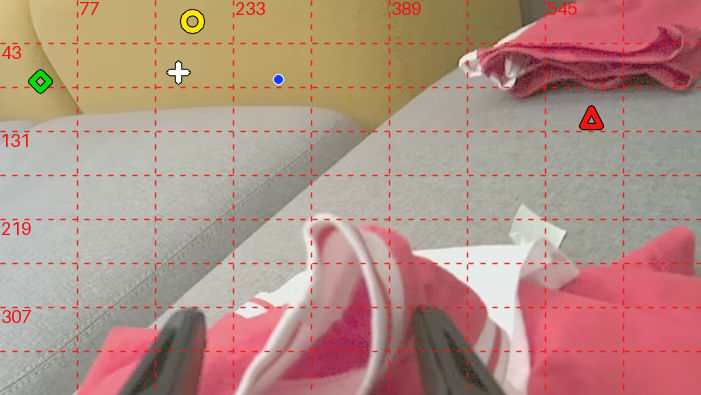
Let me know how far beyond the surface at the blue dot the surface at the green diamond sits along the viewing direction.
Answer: 64 cm more distance.
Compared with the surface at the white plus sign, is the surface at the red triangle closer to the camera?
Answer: Yes.
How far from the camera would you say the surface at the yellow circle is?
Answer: I'd say 86 cm.
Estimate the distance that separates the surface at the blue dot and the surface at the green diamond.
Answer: The distance is about 100 cm.
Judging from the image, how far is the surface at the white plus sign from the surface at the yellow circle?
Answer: Close to 13 cm.
